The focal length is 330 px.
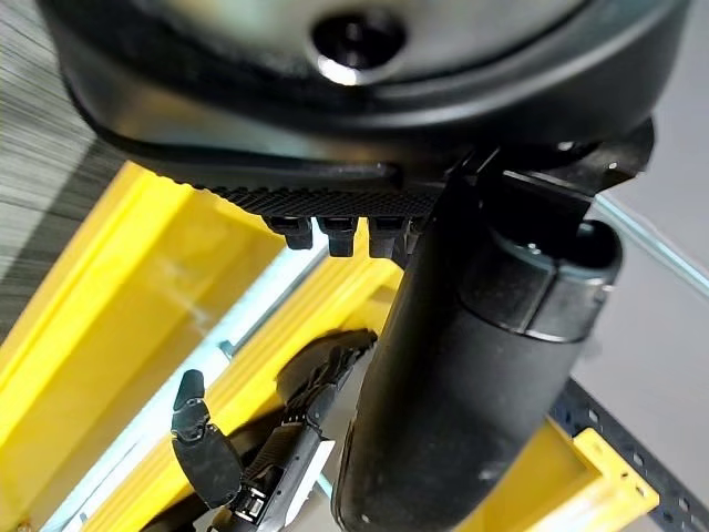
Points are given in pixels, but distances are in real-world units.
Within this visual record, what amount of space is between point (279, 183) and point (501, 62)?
0.042 metres

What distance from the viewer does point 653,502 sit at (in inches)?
13.68

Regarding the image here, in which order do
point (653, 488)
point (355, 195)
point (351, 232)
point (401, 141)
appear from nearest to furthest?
point (401, 141) < point (355, 195) < point (351, 232) < point (653, 488)

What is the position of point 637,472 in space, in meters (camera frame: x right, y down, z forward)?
(0.282, 0.202, 0.356)

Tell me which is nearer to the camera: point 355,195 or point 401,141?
point 401,141

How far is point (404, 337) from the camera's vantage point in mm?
68

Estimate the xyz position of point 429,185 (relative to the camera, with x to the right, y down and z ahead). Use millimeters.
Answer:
(11, -19, 65)

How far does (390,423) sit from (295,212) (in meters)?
0.060

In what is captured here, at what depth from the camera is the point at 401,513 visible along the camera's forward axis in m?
0.085

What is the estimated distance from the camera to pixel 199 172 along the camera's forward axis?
6.3 centimetres

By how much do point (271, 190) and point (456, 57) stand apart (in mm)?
47

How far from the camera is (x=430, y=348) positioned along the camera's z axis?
6.3cm

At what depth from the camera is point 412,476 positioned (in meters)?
0.077

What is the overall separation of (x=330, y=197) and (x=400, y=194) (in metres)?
0.020

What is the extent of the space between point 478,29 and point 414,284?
4.0 centimetres

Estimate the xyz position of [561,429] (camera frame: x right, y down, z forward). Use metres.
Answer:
(0.215, 0.167, 0.383)

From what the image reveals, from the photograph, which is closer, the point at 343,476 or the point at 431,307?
the point at 431,307

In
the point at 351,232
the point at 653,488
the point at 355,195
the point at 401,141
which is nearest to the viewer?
the point at 401,141

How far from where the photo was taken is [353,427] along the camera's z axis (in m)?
0.093

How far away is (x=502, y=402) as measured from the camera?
61 millimetres

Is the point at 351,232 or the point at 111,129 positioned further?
the point at 351,232

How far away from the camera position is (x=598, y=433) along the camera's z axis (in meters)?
0.365

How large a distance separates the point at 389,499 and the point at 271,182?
8.0 centimetres
